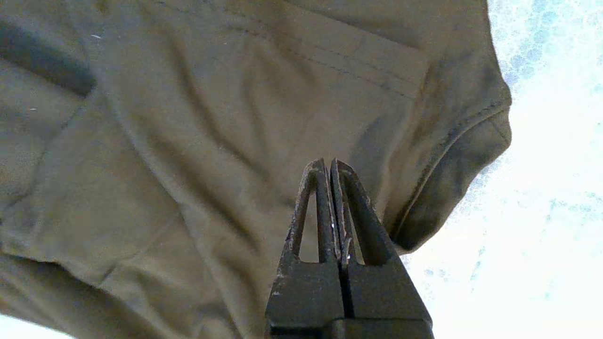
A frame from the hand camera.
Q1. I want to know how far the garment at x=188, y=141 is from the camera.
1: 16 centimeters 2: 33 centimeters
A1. 1

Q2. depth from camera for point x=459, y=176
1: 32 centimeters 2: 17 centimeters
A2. 2

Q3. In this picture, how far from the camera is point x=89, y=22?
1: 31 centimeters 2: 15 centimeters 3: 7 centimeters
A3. 2

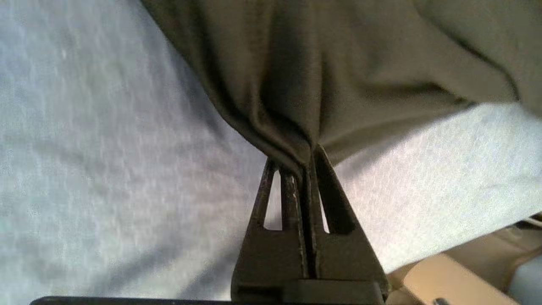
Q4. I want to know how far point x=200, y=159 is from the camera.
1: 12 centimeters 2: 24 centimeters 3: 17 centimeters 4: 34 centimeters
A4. 1

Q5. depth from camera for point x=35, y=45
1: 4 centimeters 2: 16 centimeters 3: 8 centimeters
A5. 3

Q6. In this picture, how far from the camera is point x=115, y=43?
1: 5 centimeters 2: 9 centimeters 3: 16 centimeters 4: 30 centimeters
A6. 2

